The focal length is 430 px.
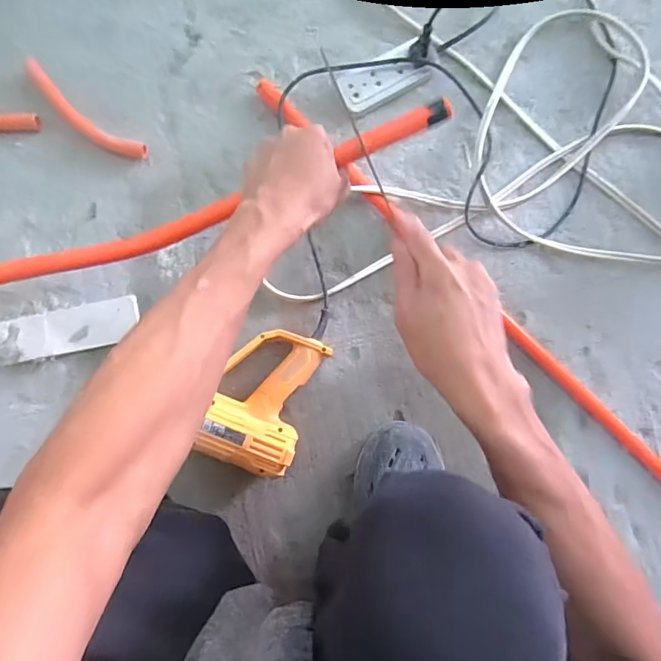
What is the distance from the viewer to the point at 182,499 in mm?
586

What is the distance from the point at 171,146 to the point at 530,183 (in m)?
0.545

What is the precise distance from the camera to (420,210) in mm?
650

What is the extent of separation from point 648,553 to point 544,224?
525mm

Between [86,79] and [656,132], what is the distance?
0.879 meters

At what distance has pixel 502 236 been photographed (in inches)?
25.78

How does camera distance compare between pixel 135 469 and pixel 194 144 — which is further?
pixel 194 144

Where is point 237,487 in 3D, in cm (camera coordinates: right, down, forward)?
(-13.1, 22.1, 60.7)

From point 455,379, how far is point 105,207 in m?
0.572

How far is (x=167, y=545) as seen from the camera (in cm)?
30.3

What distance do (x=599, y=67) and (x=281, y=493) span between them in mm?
822

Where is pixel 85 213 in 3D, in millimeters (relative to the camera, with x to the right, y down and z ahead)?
(-358, -171, 630)

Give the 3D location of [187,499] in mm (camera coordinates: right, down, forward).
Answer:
(-195, 232, 590)

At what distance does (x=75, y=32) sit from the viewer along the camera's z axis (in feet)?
2.121

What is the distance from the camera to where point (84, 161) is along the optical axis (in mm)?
627

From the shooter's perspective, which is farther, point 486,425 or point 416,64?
point 416,64

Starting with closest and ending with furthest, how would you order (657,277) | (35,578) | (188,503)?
(35,578) → (188,503) → (657,277)

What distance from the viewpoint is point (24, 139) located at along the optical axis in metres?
0.629

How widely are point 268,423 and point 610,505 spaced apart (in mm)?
529

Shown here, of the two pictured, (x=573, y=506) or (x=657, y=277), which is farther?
(x=657, y=277)

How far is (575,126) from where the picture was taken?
676mm

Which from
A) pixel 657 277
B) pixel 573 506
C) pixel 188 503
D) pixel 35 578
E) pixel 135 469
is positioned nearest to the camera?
pixel 35 578

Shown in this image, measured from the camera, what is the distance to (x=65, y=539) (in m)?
0.205
